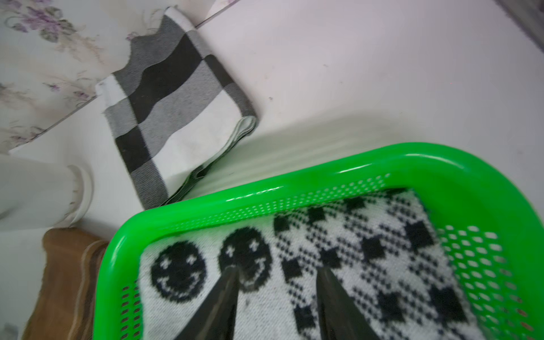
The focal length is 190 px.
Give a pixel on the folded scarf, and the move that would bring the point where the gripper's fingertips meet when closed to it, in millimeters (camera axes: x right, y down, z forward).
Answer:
(354, 250), offset (73, 18, 76)

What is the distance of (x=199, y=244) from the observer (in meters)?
0.213

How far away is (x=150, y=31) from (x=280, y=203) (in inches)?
17.70

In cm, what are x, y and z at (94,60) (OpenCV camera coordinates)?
(-39.4, -22.5, 42.2)

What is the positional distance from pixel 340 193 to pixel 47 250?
483 millimetres

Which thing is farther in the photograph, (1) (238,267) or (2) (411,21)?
(2) (411,21)

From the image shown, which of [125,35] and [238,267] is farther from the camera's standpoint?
[125,35]

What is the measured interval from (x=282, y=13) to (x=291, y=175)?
0.965 ft

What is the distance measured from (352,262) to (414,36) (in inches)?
11.10

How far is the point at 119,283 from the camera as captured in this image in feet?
0.675

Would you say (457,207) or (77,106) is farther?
(77,106)

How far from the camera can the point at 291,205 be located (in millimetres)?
191

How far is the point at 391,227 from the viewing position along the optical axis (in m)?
0.164

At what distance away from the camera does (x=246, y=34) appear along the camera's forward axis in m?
0.333

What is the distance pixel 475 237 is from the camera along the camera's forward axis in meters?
0.142

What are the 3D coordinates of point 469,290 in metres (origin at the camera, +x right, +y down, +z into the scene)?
(0.156, 0.089, 0.150)

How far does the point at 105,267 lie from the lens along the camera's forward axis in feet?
0.668

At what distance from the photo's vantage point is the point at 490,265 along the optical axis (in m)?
0.134
